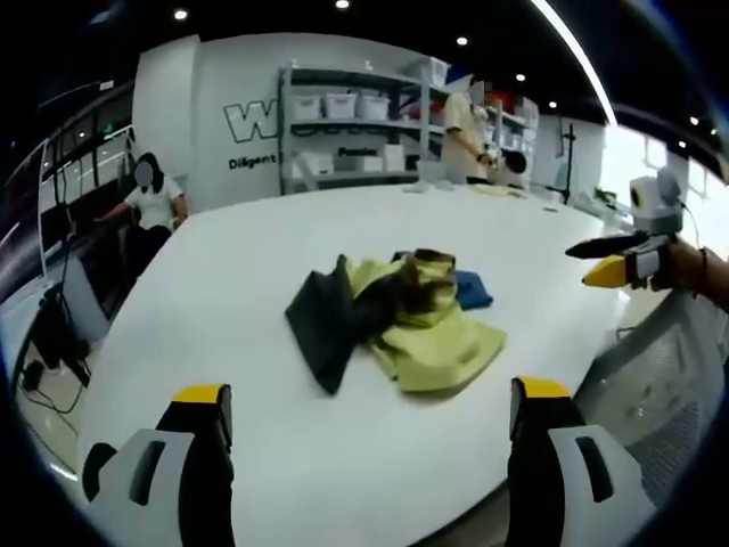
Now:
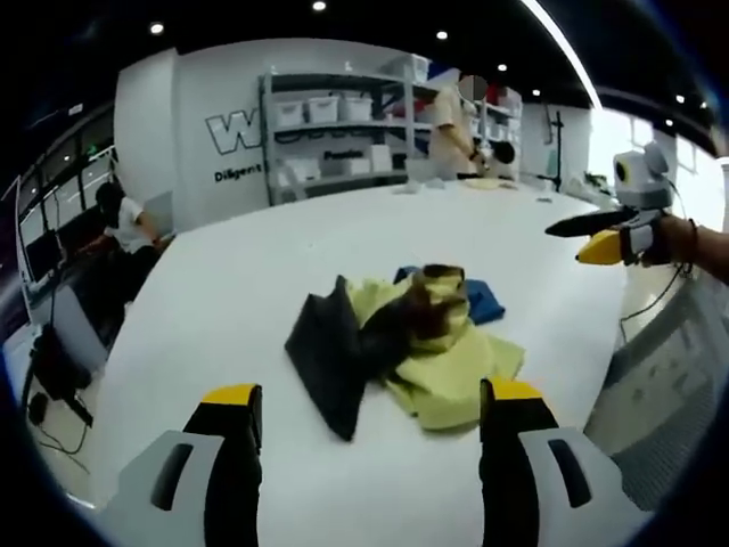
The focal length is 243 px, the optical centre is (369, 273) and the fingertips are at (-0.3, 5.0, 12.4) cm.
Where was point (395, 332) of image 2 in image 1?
[384, 302]
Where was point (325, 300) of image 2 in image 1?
[326, 277]
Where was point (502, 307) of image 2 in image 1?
[490, 297]
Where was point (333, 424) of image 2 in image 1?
[320, 379]
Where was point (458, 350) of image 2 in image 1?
[442, 327]
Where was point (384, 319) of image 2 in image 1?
[375, 292]
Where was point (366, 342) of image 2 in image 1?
[358, 312]
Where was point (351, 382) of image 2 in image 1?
[340, 345]
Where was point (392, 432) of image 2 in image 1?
[373, 391]
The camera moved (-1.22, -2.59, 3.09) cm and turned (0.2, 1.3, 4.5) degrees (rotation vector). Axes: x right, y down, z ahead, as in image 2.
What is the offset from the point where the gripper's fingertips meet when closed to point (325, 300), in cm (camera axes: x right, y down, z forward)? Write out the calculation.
Same point in image 1: (326, 277)
Lens distortion: small
With the camera's turn undone = (326, 277) rotated by (-0.2, -1.3, -4.5) degrees = (321, 281)
Shift in y = 281 - 300 = -19 px
Pixels from centre = 281 - 273 = 8 px
Depth = (focal length * move down - pixels from centre * move ahead) / shift = (243 * (-2.59) - 8 * 3.09) / (-19) = (-629.37 - 24.72) / (-19) = -654.09 / (-19) = 34.4 cm
Right of the camera ≈ -6.4 cm
Down from the camera ≈ 3.9 cm
Offset = (right, down, depth) - fingertips = (-6.4, 3.9, 34.4) - (-0.3, 5.0, 12.4) = (-6.1, -1.1, 22.0) cm
Would the fingertips close on that exact spot? no
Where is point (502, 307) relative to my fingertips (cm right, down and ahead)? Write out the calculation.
Same point in image 1: (490, 297)
Lens distortion: too large to triangulate
Depth ≈ 30.3 cm
Right of the camera ≈ 18.9 cm
Down from the camera ≈ 4.8 cm
Offset = (right, down, depth) - fingertips = (18.9, 4.8, 30.3) - (-0.3, 5.0, 12.4) = (19.2, -0.2, 17.9) cm
Would the fingertips close on that exact spot? no
